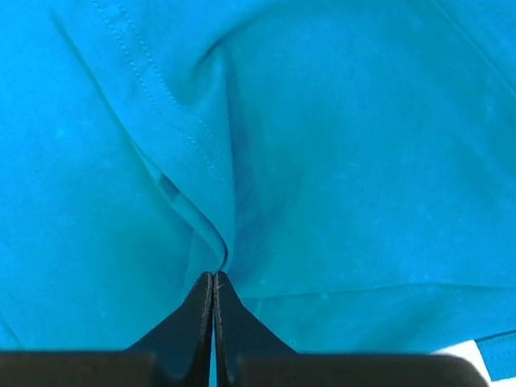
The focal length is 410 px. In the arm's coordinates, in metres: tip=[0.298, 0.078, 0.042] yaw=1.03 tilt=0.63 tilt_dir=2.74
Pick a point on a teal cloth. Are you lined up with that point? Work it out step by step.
Teal cloth: pixel (329, 138)
Going straight down, the gripper lands at: (219, 259)
Error right in the picture ≈ 0.041 m
Error up in the picture ≈ 0.049 m
Picture right, in the arm's axes = (cos(yaw), sin(yaw)) = (cos(1.03), sin(1.03)) = (0.515, 0.857)
Picture up, in the arm's axes = (-sin(yaw), cos(yaw)) = (-0.857, 0.515)
Move = error right · picture right + error up · picture up = 0.041 · (0.515, 0.857) + 0.049 · (-0.857, 0.515) = (-0.021, 0.060) m
New position = tip + move = (0.298, 0.078) + (-0.021, 0.060) = (0.277, 0.138) m
Length of the move = √((-0.021)² + 0.060²) = 0.064 m
Lined up (within 0.02 m)? 0.064 ≥ 0.02, so no
